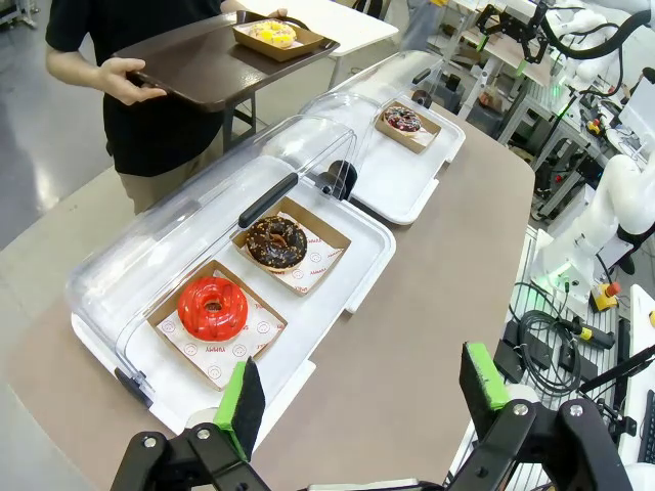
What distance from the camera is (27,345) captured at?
0.379 metres

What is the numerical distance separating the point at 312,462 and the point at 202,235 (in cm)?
37.6

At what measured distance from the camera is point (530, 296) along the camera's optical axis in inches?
38.74

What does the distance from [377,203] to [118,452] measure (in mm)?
665

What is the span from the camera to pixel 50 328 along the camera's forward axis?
0.407m

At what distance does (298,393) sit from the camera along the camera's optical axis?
48.9 cm

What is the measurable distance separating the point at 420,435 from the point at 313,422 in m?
0.175

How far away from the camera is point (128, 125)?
0.652m

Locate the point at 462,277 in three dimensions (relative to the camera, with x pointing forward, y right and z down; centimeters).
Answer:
(76.5, 30.8, 5.3)

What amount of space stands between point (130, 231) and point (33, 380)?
26.7cm

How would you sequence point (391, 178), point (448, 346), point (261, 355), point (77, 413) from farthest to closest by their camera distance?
point (391, 178)
point (448, 346)
point (261, 355)
point (77, 413)

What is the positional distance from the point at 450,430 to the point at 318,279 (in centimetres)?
33.2

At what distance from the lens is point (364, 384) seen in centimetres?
53.5

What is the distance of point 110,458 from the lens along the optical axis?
345mm

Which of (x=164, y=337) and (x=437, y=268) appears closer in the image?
(x=164, y=337)

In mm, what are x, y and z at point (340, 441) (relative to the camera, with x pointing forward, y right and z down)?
(466, 28, 258)

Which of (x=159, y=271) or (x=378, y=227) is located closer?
(x=159, y=271)

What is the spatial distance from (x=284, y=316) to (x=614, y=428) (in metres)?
1.048

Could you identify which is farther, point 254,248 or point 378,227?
point 378,227

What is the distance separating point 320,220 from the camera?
649mm

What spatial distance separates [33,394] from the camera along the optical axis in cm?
34.6

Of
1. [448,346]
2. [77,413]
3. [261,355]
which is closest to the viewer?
[77,413]

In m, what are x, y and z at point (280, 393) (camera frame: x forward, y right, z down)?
(0.469, -0.052, 0.186)
